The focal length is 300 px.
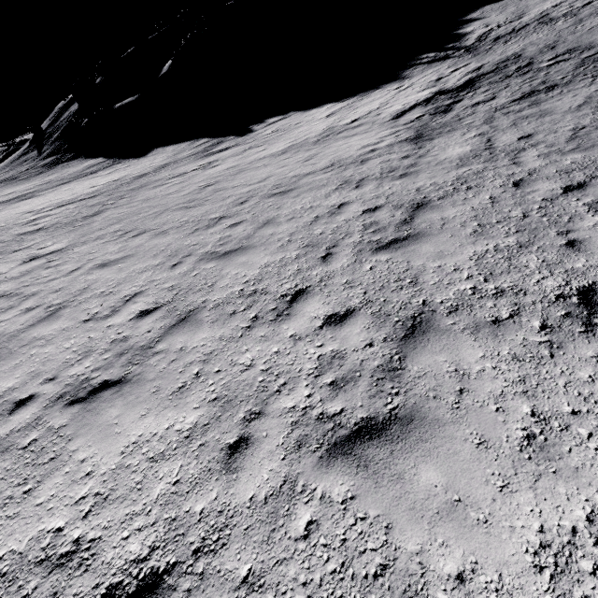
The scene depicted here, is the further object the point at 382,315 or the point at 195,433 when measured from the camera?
the point at 382,315

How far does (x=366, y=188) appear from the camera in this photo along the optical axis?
9.02m

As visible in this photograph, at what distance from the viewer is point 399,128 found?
14.0 metres

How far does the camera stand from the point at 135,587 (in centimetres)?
251

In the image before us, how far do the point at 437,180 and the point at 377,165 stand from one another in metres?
2.90

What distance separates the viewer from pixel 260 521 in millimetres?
2699

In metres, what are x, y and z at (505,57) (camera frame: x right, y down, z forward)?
(11.78, -13.75, 17.02)

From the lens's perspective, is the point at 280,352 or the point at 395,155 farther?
the point at 395,155

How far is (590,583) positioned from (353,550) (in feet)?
5.12

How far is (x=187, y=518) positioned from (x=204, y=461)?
53cm

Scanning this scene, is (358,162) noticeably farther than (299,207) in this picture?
Yes

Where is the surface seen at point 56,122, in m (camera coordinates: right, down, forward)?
(-49.39, -35.88, 60.91)

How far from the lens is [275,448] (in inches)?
127

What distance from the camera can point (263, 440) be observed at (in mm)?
3334

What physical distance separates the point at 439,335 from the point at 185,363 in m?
3.77

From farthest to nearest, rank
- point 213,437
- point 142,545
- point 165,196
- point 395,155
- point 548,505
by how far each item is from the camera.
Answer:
point 165,196 → point 395,155 → point 213,437 → point 142,545 → point 548,505

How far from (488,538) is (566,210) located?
6.00 m

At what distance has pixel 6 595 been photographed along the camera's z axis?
8.84ft

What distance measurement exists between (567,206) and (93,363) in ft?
30.2

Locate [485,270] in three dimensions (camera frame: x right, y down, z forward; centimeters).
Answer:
(301, -46, 482)

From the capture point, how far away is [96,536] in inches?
115

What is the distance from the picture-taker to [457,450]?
2.82 metres

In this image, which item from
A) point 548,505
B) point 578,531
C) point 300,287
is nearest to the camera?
point 578,531
